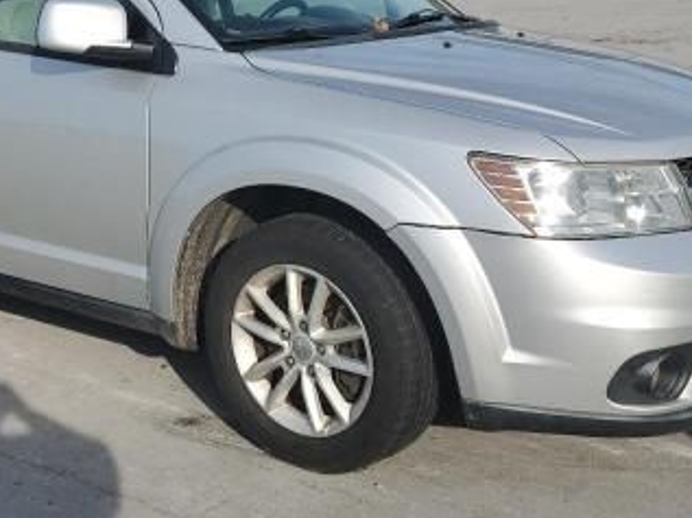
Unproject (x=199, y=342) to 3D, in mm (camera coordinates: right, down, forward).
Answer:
(-491, 278, 4026)

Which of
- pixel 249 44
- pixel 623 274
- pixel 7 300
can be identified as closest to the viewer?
pixel 623 274

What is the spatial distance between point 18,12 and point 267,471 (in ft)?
6.11

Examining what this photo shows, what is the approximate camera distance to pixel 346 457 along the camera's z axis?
11.9 ft

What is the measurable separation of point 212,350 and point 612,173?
4.44ft

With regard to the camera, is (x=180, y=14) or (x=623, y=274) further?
(x=180, y=14)

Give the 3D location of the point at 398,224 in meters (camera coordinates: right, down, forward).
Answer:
(0.14, -0.10, 3.34)

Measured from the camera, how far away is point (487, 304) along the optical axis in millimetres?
3297

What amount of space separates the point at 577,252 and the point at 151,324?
1.50m

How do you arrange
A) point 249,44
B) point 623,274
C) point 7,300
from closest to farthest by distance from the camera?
point 623,274 → point 249,44 → point 7,300

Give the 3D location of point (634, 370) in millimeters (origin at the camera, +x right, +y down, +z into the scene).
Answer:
(754, 291, 3288)

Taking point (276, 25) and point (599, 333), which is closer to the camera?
point (599, 333)

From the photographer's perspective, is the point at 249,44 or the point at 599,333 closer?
the point at 599,333

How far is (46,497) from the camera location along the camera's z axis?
3574 mm

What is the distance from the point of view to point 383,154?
3.38 metres

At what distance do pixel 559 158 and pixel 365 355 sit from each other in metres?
0.80

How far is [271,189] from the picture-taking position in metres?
3.69

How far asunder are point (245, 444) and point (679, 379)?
138 centimetres

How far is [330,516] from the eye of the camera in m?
3.48

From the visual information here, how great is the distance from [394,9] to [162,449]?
186 cm

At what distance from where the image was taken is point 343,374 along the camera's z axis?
366 cm

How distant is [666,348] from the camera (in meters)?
3.27

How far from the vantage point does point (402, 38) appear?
4188 millimetres
